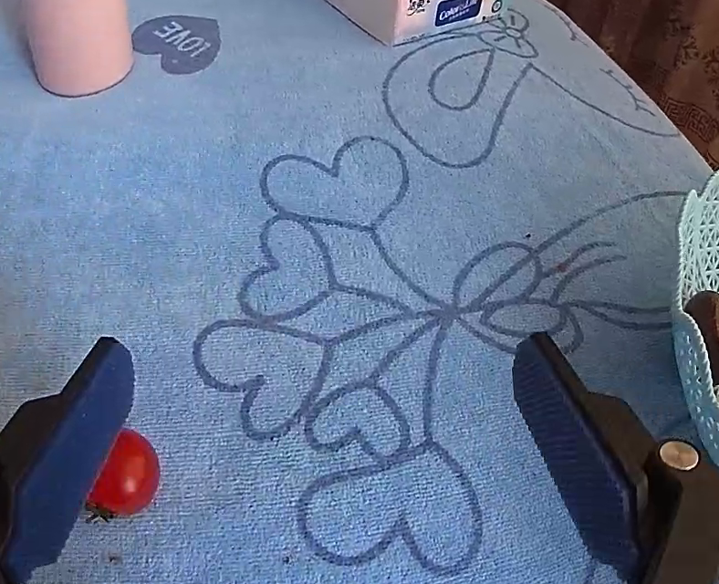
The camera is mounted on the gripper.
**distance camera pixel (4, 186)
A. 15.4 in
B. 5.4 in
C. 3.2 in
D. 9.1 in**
D

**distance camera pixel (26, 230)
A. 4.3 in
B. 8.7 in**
B

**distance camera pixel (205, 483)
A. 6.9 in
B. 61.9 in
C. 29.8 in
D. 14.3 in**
A

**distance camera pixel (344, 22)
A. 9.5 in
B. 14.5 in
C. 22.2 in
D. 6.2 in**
B

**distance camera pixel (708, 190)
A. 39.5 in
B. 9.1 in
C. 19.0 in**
B

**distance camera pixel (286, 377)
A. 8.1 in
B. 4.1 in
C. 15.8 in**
A

